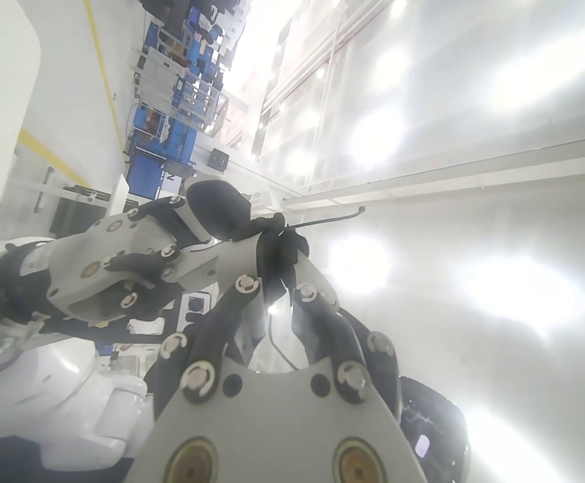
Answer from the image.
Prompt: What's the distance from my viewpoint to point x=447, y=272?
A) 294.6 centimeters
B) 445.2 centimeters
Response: B

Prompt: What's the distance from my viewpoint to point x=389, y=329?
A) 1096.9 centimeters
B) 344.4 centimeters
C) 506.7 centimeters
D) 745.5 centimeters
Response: C

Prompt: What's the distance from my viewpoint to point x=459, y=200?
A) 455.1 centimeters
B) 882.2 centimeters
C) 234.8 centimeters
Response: A

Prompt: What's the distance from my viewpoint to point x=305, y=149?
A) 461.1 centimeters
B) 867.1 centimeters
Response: B

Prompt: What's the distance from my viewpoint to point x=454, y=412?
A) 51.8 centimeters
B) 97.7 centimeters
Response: A

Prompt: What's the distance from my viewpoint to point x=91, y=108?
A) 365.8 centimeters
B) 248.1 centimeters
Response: B

